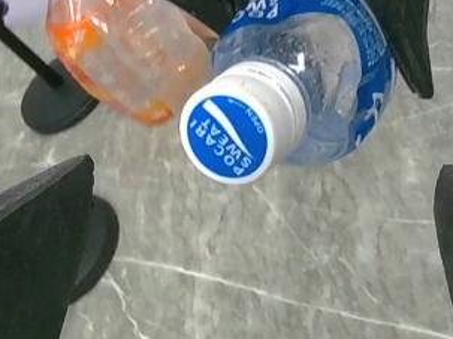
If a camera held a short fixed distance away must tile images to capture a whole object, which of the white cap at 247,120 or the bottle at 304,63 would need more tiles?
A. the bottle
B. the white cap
A
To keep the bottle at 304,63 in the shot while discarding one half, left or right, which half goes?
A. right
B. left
B
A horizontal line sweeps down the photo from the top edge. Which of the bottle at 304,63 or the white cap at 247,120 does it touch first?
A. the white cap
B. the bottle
B
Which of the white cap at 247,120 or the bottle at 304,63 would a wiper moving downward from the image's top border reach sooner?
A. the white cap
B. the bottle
B
